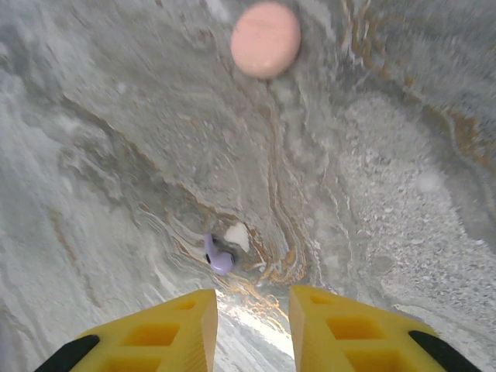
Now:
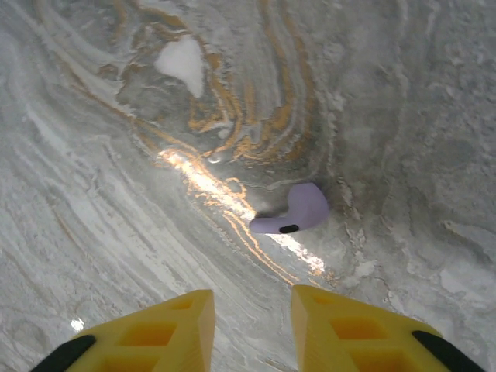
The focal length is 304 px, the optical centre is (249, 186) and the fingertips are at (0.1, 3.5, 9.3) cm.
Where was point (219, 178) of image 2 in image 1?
[262, 296]
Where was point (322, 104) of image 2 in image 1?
[309, 247]
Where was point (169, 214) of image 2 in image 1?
[235, 324]
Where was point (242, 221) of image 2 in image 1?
[279, 322]
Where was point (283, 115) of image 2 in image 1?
[291, 255]
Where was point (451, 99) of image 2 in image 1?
[370, 236]
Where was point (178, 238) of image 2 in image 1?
[241, 341]
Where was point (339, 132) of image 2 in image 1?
[321, 260]
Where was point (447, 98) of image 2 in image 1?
[368, 236]
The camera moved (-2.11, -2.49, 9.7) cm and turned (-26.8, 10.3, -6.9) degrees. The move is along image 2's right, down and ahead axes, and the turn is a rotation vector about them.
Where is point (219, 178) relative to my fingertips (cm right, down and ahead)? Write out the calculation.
In image 1: (262, 296)
Lens distortion: small
Corrected for the turn = (262, 296) rotated by (26.8, -10.3, 6.9) degrees = (203, 147)
Shift in y = 147 - 178 = -31 px
Pixels from centre = 147 - 186 = -39 px
Depth = (focal length × move down - pixels from centre × move ahead) / shift = (304 × (-2.49) - (-39) × 9.7) / (-31) = (-756.96 - (-378.3)) / (-31) = -378.66 / (-31) = 12.2 cm
Right of the camera = (x - centre x) × depth / focal length = (219 - 249) × 12.2 / 304 = -1.2 cm
Down from the camera = (y - centre y) × depth / focal length = (178 - 186) × 12.2 / 304 = -0.3 cm
Offset = (right, down, depth) - fingertips = (-1.2, -0.3, 12.2) - (0.1, 3.5, 9.3) = (-1.3, -3.8, 2.9) cm
Between the fingers? no
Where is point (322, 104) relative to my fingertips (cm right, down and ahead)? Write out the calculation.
In image 1: (309, 247)
Lens distortion: small
Corrected for the turn = (309, 247) rotated by (26.8, -10.3, 6.9) degrees = (254, 106)
Shift in x = 254 - 322 = -68 px
Pixels from centre = 254 - 249 = 5 px
Depth = (focal length × move right - pixels from centre × move ahead) / shift = (304 × (-2.11) - 5 × 9.7) / (-68) = (-641.44 - 48.5) / (-68) = -689.94 / (-68) = 10.1 cm
Right of the camera = (x - centre x) × depth / focal length = (322 - 249) × 10.1 / 304 = 2.4 cm
Down from the camera = (y - centre y) × depth / focal length = (104 - 186) × 10.1 / 304 = -2.7 cm
Offset = (right, down, depth) - fingertips = (2.4, -2.7, 10.1) - (0.1, 3.5, 9.3) = (2.3, -6.2, 0.8) cm
Between the fingers? no
